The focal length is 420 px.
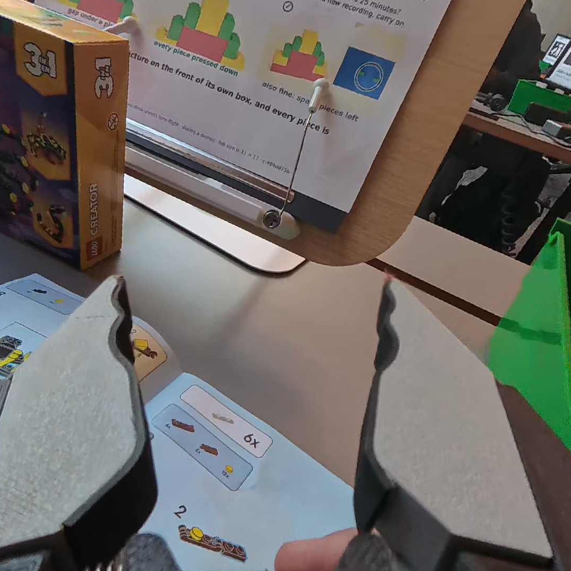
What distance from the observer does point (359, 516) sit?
0.078 m

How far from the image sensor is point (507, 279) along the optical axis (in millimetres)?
475

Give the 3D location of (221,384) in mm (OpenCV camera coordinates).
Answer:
(-39, 59, 243)

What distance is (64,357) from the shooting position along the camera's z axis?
0.090 m

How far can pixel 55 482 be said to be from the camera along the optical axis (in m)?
0.063

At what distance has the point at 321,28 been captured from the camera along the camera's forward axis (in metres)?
0.284

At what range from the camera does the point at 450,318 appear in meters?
0.378

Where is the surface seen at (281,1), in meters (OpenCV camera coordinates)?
(-0.004, -0.179, 0.289)

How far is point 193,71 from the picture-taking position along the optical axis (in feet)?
0.986

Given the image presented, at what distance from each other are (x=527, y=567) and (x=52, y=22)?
295 millimetres

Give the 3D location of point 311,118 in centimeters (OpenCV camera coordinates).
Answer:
(1.5, -10.5, 28.6)

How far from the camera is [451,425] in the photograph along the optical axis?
8.0cm

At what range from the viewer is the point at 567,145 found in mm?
1408
